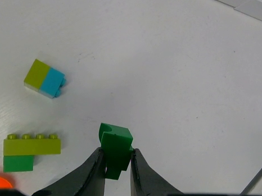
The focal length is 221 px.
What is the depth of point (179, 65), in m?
0.382
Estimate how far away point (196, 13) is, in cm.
39.6
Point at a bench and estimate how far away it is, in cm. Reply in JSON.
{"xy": [184, 74], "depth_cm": 38.6}
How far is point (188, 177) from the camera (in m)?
0.394
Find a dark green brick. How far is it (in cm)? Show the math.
Position in the image: (115, 143)
Opposite edges: (104, 151), (132, 151)
Size in the image = 132 − 104 = 28 px
True size ≈ 1.7 cm
Depth = focal length × true size ÷ size in the image = 221 × 1.7 ÷ 28 = 13.4 cm
